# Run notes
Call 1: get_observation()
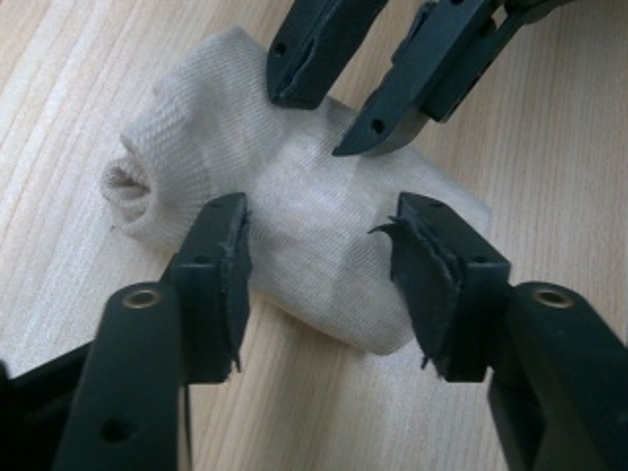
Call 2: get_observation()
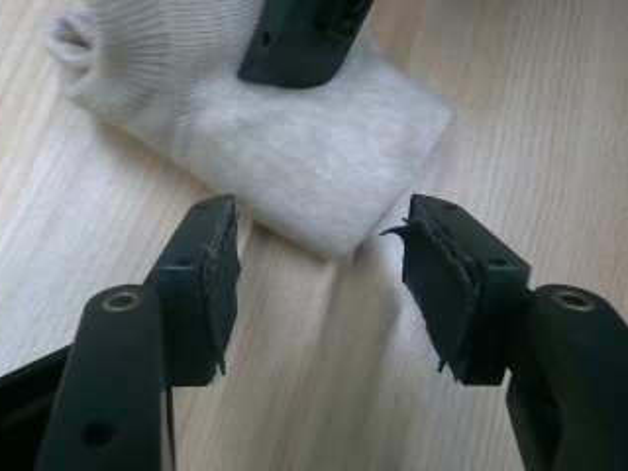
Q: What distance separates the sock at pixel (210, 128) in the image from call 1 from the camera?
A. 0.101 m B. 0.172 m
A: A.
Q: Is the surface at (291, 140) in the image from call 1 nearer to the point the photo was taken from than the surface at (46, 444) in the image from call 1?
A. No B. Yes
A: A.
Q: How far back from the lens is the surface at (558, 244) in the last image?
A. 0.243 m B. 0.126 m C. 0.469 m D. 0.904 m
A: B.
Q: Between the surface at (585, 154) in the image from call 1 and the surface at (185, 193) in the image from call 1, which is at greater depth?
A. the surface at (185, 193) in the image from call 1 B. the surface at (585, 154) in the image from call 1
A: B.
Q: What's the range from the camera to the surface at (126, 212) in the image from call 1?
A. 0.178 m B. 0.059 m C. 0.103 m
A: C.
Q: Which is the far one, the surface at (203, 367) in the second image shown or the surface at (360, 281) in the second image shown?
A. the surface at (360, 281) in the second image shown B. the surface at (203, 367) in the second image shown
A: A.
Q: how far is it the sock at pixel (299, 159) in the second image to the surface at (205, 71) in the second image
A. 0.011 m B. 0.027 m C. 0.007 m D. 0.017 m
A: B.
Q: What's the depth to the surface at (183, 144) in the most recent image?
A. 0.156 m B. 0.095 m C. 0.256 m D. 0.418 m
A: B.
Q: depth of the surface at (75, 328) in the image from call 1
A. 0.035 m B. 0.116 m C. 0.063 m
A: B.
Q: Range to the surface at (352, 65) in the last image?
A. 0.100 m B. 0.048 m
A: A.
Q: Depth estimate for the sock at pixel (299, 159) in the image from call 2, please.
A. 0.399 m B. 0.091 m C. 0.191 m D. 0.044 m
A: B.
